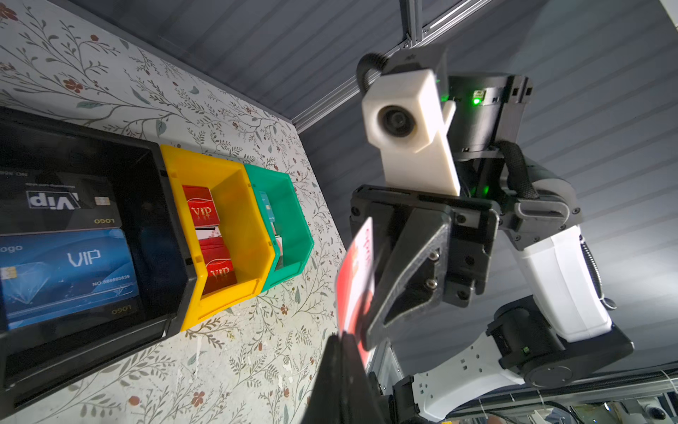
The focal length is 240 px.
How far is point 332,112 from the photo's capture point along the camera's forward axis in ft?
2.63

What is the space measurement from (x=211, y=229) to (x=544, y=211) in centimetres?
38.6

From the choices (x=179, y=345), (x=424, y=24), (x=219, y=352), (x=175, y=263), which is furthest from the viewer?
(x=424, y=24)

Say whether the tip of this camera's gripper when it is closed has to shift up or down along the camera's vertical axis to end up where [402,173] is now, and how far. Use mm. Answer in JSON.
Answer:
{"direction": "up", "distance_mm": 73}

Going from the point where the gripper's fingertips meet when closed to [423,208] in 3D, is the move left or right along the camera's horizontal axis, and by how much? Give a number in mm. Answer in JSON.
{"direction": "right", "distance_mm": 50}

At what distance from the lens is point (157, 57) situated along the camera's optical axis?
0.39 meters

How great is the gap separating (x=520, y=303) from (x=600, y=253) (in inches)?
17.37

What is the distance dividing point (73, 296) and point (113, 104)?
23.2 centimetres

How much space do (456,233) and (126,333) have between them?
26.6 centimetres

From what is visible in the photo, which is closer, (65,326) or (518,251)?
(65,326)

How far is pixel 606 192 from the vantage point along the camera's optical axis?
0.58m

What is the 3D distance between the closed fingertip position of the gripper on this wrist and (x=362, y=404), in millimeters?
34

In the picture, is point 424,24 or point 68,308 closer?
point 68,308

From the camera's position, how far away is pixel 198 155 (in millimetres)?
289

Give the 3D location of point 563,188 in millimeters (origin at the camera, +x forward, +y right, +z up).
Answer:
(200, 189, 19)

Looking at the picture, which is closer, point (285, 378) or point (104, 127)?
point (104, 127)

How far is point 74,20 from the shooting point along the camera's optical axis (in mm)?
299

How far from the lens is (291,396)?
36.6 cm

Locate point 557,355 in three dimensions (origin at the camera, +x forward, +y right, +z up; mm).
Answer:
(299, 276, -170)

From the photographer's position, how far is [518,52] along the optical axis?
2.047 ft

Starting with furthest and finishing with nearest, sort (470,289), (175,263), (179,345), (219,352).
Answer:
(219,352) → (179,345) → (175,263) → (470,289)

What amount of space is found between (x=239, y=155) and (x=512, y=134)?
0.45 m

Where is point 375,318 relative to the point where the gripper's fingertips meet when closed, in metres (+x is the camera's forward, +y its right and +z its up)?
(0.013, 0.017, 0.005)

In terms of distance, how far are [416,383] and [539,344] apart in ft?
0.77

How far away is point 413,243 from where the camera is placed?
0.12m

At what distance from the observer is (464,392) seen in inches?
15.14

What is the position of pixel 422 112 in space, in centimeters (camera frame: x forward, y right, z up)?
(10.0, 3.6, 3.9)
